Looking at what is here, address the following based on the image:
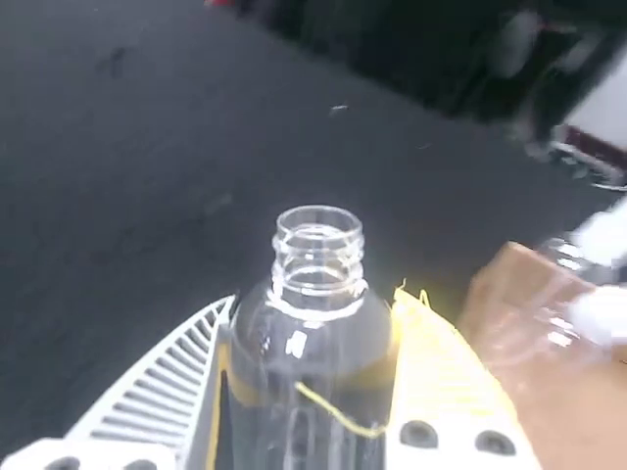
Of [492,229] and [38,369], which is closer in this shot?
[38,369]

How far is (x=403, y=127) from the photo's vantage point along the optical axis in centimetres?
42.2

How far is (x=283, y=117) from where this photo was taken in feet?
1.31

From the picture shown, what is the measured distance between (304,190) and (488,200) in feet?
0.54

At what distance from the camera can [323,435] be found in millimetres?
104

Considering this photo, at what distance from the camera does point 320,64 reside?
0.45 metres

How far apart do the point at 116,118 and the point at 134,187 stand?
74 mm

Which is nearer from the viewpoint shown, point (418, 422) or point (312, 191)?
point (418, 422)

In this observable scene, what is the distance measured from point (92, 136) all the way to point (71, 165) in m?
0.03

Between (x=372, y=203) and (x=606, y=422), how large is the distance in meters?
0.22

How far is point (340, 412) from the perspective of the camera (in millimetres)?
103

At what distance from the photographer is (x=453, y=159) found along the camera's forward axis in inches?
16.14

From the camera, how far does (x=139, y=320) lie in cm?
27.5

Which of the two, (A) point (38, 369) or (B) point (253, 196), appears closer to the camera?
(A) point (38, 369)

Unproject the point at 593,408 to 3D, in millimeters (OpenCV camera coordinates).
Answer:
(194, 120, 296)

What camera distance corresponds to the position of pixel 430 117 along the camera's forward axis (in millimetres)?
438

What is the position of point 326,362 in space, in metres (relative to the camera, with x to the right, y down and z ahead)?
(0.006, 0.030, 0.102)

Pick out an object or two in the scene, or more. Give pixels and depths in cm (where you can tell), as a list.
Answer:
- uncapped bottle [313,337]: 10.3 cm
- cardboard box [534,391]: 29.2 cm
- capped bottles [588,313]
